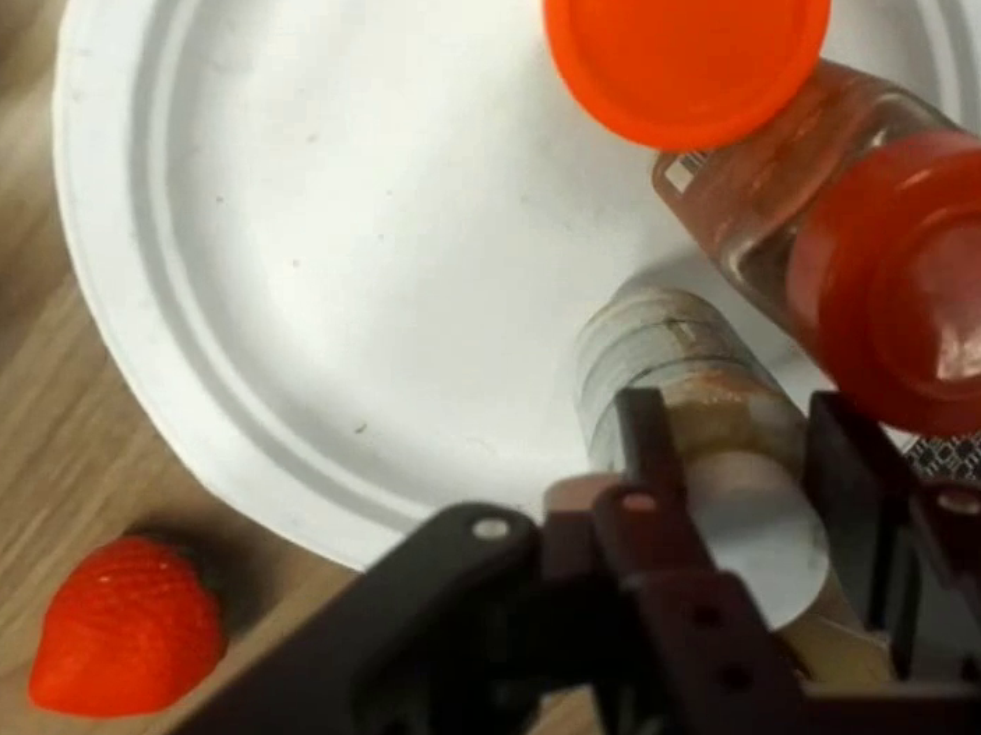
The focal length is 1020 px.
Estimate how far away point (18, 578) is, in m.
0.283
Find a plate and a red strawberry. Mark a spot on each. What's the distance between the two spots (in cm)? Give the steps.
Plate: pixel (362, 219), depth ≈ 24.7 cm
Red strawberry: pixel (133, 621), depth ≈ 24.6 cm
Difference in the image plane ≈ 11.1 cm
Depth difference = 24.7 - 24.6 = 0.1 cm
Total distance = sqrt(difference in the image plane^2 + depth difference^2) = sqrt(11.1^2 + 0.1^2) = 11.1 cm
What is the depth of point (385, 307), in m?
0.256
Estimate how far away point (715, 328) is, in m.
0.217
